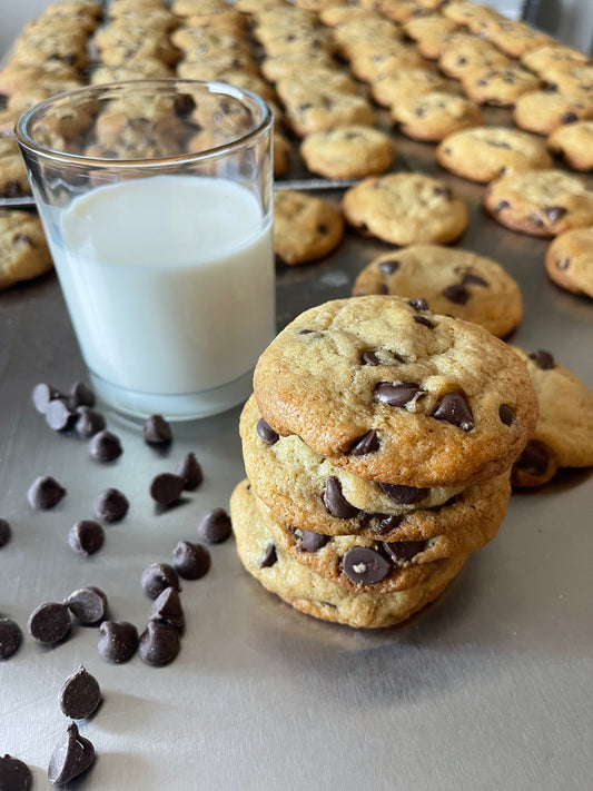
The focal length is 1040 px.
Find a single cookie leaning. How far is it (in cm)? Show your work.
Position in the image: (398, 392)
Edge pixels: (258, 363), (534, 423)
Span in the image = √((534 - 258)² + (423 - 363)²) = 282 px
True span ≈ 6.9 cm
Depth = focal length × true span / span in the image = 1040 × 6.9 / 282 = 25.4 cm
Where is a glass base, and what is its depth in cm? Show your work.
Position in the image: (174, 401)
Edge pixels: (100, 399), (248, 396)
Span in the image = √((248 - 100)² + (399 - 396)²) = 148 px
True span ≈ 5.0 cm
Depth = focal length × true span / span in the image = 1040 × 5.0 / 148 = 35.1 cm
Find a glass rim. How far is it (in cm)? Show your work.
Position in the image: (141, 161)
Edge pixels: (17, 135), (270, 115)
Span in the image = √((270 - 17)² + (135 - 115)²) = 254 px
True span ≈ 7.4 cm
Depth = focal length × true span / span in the image = 1040 × 7.4 / 254 = 30.3 cm
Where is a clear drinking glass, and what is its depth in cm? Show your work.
Position in the image: (160, 236)
Edge pixels: (130, 82), (194, 416)
Span in the image = √((194 - 130)² + (416 - 82)²) = 340 px
True span ≈ 10.5 cm
Depth = focal length × true span / span in the image = 1040 × 10.5 / 340 = 32.1 cm
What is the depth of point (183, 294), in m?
0.312
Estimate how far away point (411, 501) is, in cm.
25.2
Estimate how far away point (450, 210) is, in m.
0.445
